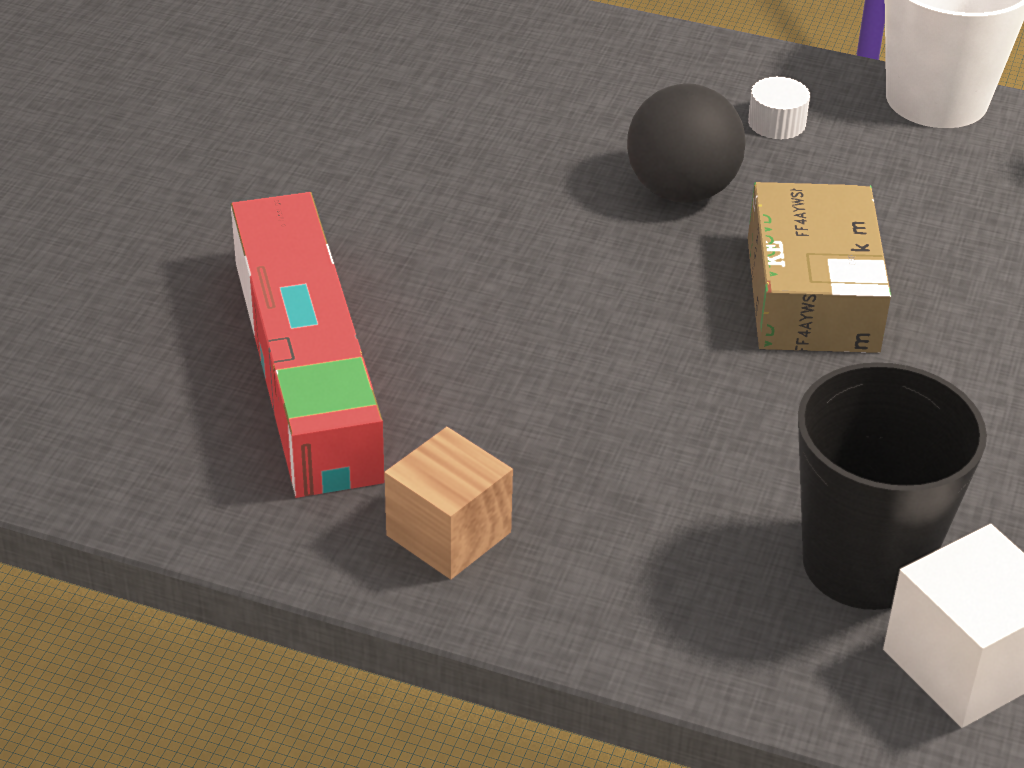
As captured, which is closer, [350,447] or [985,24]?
[350,447]

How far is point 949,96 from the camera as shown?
1.215 metres

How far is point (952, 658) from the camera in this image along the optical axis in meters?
0.882

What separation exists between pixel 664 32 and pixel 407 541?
18.81 inches

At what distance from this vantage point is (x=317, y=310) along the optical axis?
3.379 feet

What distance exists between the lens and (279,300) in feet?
3.396

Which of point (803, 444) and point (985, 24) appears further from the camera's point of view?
point (985, 24)

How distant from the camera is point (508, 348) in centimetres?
107.7

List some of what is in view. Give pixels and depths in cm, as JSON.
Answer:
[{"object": "cube", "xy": [448, 502], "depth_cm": 93.2}, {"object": "box", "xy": [817, 268], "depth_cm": 106.8}]

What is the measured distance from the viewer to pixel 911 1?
117.8 cm

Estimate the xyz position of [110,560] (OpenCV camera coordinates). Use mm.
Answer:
(-188, 83, 962)

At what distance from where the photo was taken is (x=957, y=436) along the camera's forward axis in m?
0.928

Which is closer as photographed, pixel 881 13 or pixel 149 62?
pixel 149 62

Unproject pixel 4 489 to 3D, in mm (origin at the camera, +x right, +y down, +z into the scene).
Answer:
(-245, 51, 992)

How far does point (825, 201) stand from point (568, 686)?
341mm

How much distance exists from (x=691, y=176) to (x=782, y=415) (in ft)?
0.539

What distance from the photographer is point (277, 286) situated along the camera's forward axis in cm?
104.3

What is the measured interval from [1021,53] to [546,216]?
1755 millimetres
